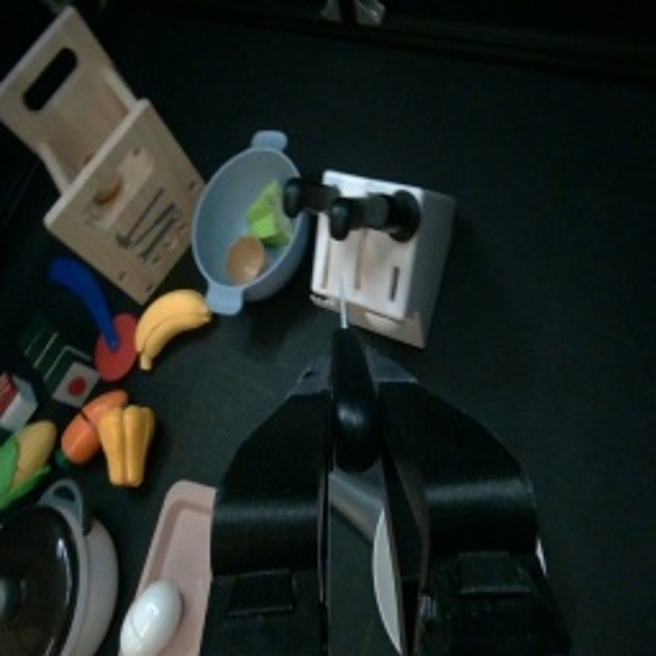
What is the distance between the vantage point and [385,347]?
37.6cm

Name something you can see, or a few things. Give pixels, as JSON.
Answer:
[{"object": "blue bowl", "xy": [252, 211]}, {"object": "wooden rack", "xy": [90, 142]}, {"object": "knife", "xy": [342, 334]}]
